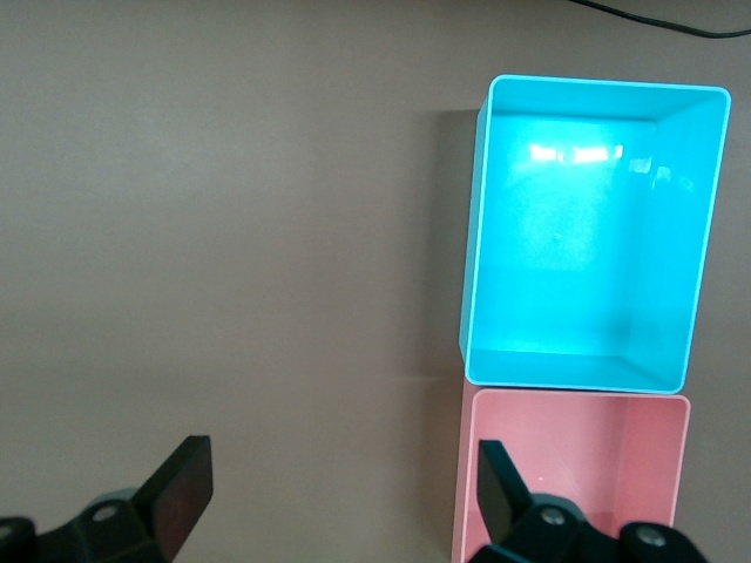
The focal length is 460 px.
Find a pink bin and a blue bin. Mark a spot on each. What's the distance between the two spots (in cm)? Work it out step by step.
Pink bin: pixel (601, 450), depth ≈ 60.8 cm
Blue bin: pixel (599, 170), depth ≈ 55.8 cm
Offset across the image ≈ 36.7 cm
Depth offset = 60.8 - 55.8 = 5.0 cm
Total distance = √(offset across the image² + depth offset²) = √(36.7² + 5.0²) = 37.0 cm
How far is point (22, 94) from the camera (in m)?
0.547
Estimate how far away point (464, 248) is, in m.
0.571
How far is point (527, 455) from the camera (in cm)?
61.0
